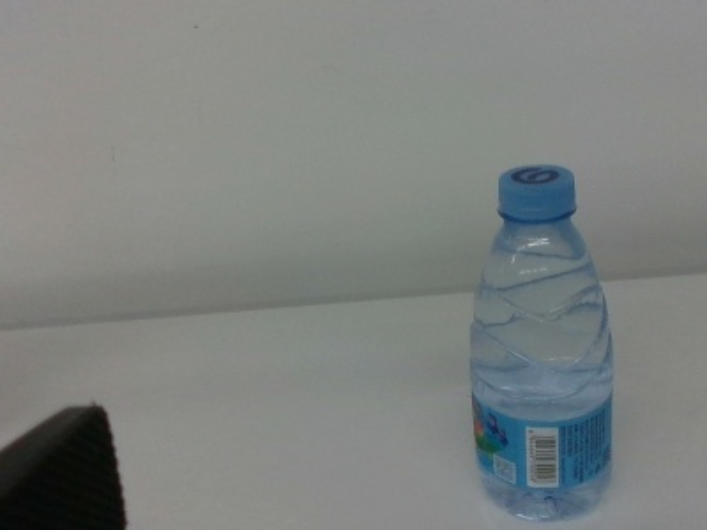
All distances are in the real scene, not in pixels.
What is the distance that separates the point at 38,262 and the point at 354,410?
13.13 inches

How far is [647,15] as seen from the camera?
1.830 ft

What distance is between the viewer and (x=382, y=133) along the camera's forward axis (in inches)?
23.90

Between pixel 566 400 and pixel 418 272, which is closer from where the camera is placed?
pixel 566 400

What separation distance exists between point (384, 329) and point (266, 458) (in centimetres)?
14.7

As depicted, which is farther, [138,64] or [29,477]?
[138,64]

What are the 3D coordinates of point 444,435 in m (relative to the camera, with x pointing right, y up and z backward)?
(0.051, -0.095, -0.442)

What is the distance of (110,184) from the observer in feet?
2.084

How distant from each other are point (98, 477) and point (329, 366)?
0.407 metres

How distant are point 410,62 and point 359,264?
0.553 feet

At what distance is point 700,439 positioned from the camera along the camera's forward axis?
1.361ft

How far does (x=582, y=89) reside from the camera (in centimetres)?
58.3

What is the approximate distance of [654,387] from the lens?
45.8cm

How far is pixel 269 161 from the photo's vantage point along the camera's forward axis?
622 millimetres

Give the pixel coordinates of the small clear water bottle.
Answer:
[541,348]

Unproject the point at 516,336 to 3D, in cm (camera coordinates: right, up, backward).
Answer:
(6.8, -3.0, -32.9)

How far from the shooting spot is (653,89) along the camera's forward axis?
0.580 m
